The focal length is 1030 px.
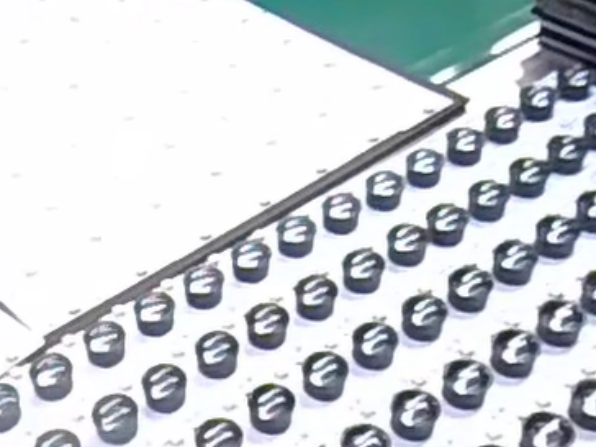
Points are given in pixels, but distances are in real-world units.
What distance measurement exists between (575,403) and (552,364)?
34 millimetres

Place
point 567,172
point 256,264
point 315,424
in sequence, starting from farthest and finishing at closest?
point 567,172 → point 256,264 → point 315,424

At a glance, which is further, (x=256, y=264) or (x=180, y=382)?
(x=256, y=264)

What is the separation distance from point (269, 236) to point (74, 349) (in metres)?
0.136

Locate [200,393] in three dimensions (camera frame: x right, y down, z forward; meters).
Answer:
(-0.049, 0.085, 0.517)

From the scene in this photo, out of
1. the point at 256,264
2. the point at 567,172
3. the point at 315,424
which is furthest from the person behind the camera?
the point at 567,172

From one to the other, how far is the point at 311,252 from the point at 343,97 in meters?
0.166

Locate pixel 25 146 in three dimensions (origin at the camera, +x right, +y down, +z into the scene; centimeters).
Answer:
(-18.3, -5.3, 68.4)

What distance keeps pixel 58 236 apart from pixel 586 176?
0.311 meters

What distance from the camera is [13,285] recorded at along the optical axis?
57.6cm

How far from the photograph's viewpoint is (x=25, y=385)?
0.509 metres

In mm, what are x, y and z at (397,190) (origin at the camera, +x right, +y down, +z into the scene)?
(55, -18, 638)

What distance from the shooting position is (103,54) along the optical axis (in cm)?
76.9

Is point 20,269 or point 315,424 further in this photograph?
point 20,269

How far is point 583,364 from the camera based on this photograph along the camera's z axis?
1.814 ft

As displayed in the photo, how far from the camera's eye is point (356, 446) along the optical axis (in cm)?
48.6

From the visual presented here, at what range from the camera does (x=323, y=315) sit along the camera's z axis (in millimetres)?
564

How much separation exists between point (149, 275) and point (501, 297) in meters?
0.188

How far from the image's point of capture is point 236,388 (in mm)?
520

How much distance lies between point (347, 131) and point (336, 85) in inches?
2.05

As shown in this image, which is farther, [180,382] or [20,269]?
[20,269]

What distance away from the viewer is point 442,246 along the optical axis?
1.993 feet

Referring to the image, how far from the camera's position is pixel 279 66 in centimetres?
76.2
